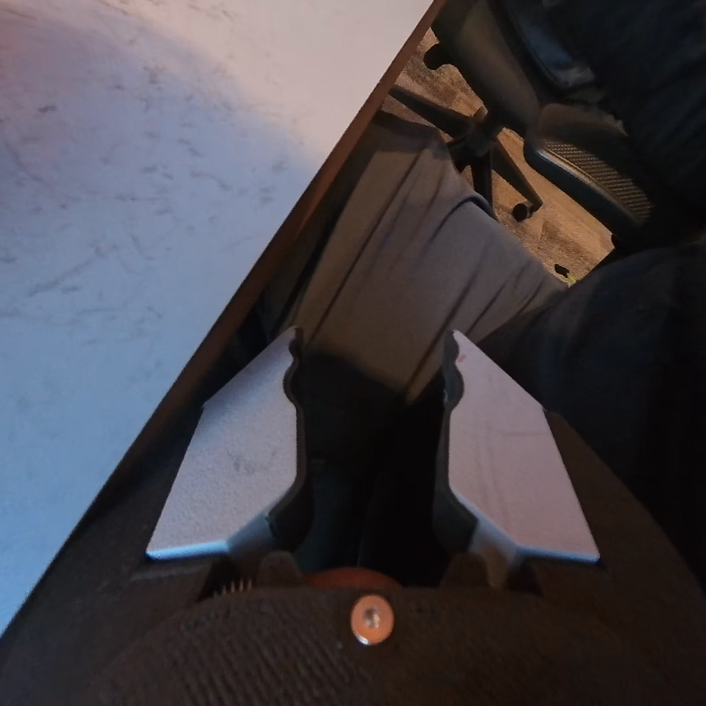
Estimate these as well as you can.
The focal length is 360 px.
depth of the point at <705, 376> Roughly 12.6 cm.
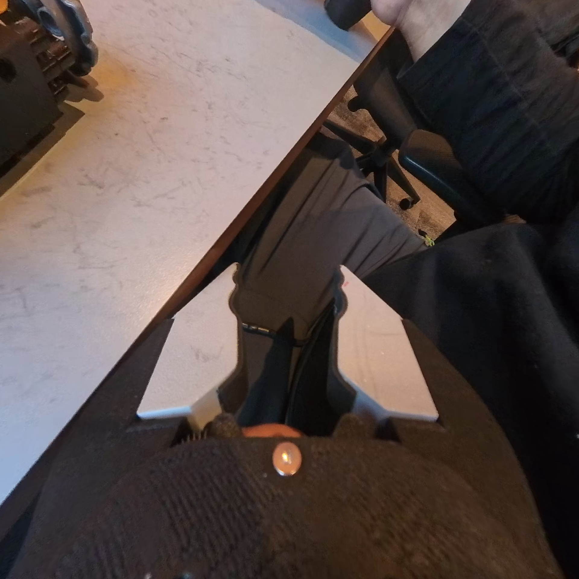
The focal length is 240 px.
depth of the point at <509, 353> Roughly 13.7 cm.
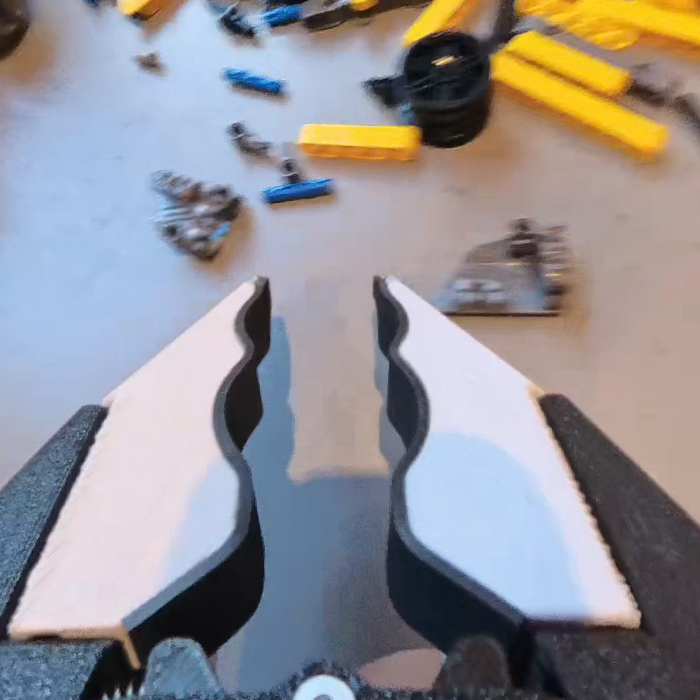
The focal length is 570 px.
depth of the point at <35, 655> Roughly 5.9 cm.
